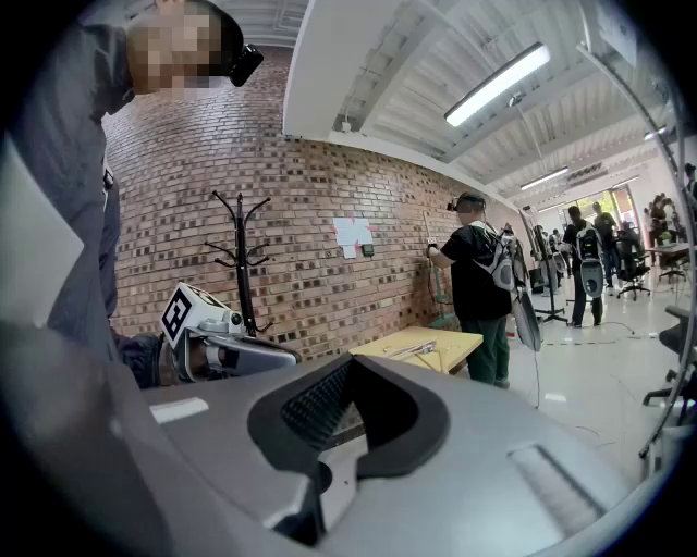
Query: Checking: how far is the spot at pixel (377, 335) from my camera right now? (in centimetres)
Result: About 115.9 cm
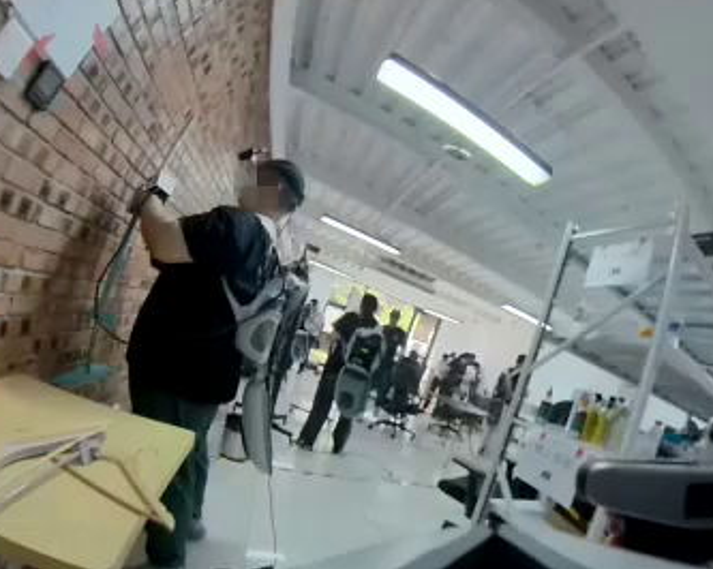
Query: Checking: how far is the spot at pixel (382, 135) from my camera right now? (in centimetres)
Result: About 280.1 cm
